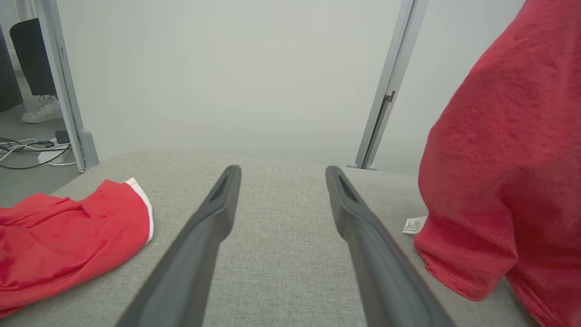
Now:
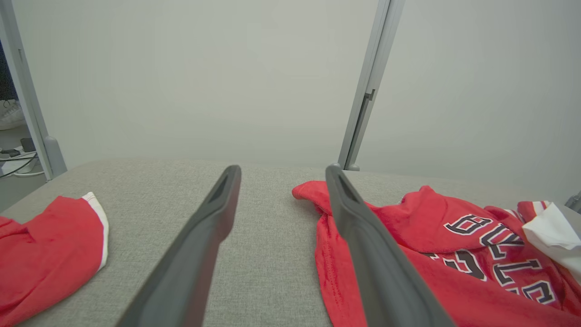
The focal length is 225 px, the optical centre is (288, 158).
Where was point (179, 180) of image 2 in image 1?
[210, 171]
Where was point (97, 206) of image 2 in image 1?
[139, 190]
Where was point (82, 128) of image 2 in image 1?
[115, 122]
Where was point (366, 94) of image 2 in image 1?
[385, 96]
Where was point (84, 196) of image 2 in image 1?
[127, 181]
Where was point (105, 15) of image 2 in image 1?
[141, 17]
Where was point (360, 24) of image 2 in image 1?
[382, 27]
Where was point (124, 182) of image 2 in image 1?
[161, 170]
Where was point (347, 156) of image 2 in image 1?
[364, 156]
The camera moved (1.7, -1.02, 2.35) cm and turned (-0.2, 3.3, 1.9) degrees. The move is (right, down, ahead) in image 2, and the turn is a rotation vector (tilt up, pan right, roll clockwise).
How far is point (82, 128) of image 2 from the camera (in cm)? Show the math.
Match in image 1: (115, 122)
Lens distortion: too large to triangulate
Depth by eye ~ 70.4 cm
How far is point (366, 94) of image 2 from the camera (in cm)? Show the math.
Match in image 1: (385, 96)
Lens distortion: small
With the camera's turn undone = (385, 96) rotated by (0.2, -3.3, -1.9) degrees = (368, 94)
Parallax in x = 368 - 366 = 2 px, too small to triangulate
Depth by eye ~ 70.0 cm
